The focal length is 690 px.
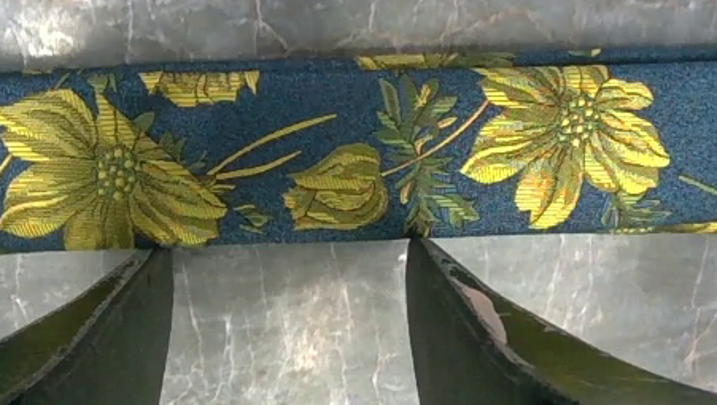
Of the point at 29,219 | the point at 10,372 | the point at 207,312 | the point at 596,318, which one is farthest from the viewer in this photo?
the point at 596,318

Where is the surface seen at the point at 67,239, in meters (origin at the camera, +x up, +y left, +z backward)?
(-0.007, 0.059, -0.135)

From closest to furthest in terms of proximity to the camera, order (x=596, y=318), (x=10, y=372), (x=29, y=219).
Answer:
(x=10, y=372), (x=29, y=219), (x=596, y=318)

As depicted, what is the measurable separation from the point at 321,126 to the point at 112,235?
48mm

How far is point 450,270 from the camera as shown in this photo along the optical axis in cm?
12.3

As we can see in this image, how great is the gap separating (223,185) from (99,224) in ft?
0.087

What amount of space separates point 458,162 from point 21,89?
0.088m

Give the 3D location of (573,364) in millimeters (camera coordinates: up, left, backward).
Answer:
(-19, -25, -85)

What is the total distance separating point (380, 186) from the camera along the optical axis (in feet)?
0.465

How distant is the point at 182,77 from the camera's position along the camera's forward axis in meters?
0.130

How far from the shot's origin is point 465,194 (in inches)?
5.73

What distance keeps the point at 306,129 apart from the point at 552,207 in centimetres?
5.5

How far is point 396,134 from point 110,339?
0.069 meters

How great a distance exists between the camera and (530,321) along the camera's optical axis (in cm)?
10.1

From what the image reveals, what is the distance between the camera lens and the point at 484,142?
14.2cm

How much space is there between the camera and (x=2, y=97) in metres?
0.124

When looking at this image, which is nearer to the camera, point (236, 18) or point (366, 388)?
point (236, 18)

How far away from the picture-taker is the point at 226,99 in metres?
0.131

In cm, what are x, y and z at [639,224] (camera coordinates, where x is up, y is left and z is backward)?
(-0.5, -6.1, -15.5)

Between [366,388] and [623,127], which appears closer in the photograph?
[623,127]

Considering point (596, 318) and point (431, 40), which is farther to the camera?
point (596, 318)

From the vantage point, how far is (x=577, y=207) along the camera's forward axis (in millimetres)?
151

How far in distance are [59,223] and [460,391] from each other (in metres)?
0.084
